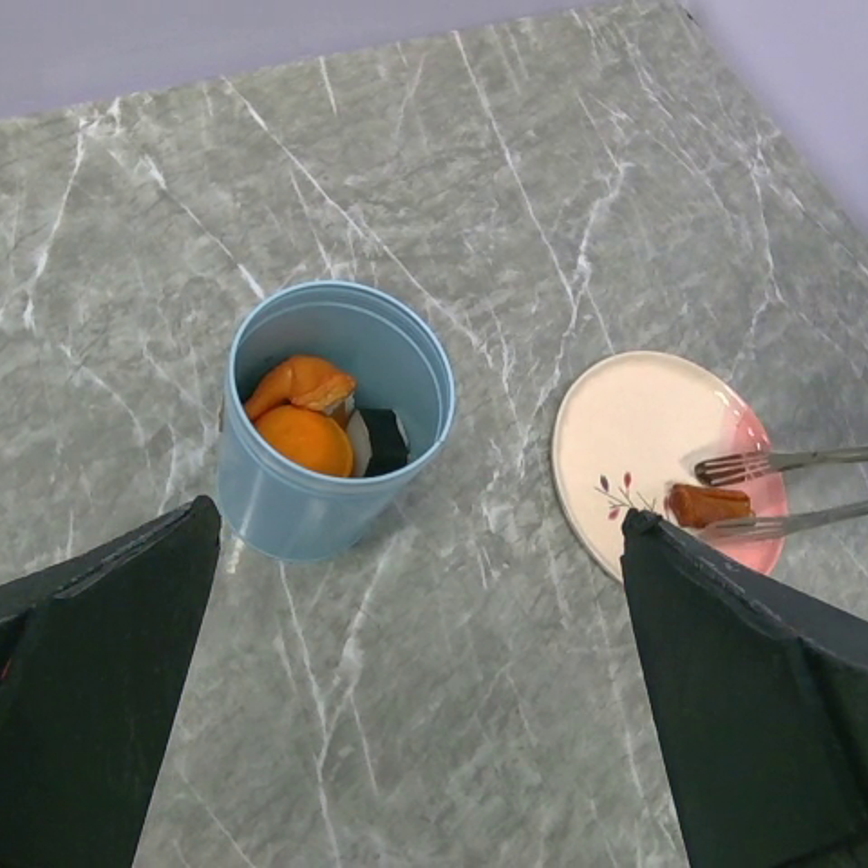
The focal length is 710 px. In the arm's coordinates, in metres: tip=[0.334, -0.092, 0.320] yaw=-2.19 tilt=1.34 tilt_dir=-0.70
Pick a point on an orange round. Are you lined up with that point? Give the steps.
Orange round: at (313, 442)
Going straight down, the gripper lands at: (278, 680)
Error right in the picture ≈ -0.004 m
Error up in the picture ≈ 0.106 m
Picture right, in the arm's axes = (cos(yaw), sin(yaw)) = (cos(-2.19), sin(-2.19)) = (-0.580, -0.814)
Picture up, in the arm's axes = (-sin(yaw), cos(yaw)) = (0.814, -0.580)
Move = error right × picture right + error up × picture up = -0.004 × (-0.580, -0.814) + 0.106 × (0.814, -0.580) = (0.089, -0.058) m
Target = tip + move = (0.334, -0.092) + (0.089, -0.058) = (0.423, -0.150) m
Distance to move = √(0.089² + (-0.058)²) = 0.106 m
Lined up (within 0.02 m)? 0.106 ≥ 0.02, so no
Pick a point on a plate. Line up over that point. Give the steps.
Plate: at (642, 416)
Going straight down, the gripper lands at: (278, 680)
Error right in the picture ≈ 0.261 m
Error up in the picture ≈ 0.212 m
Picture right, in the arm's axes = (cos(yaw), sin(yaw)) = (cos(-2.19), sin(-2.19)) = (-0.580, -0.814)
Picture up, in the arm's axes = (-sin(yaw), cos(yaw)) = (0.814, -0.580)
Move = error right × picture right + error up × picture up = 0.261 × (-0.580, -0.814) + 0.212 × (0.814, -0.580) = (0.021, -0.335) m
Target = tip + move = (0.334, -0.092) + (0.021, -0.335) = (0.355, -0.427) m
Distance to move = √(0.021² + (-0.335)²) = 0.336 m
Lined up before the move (within 0.02 m)? 0.336 ≥ 0.02, so no
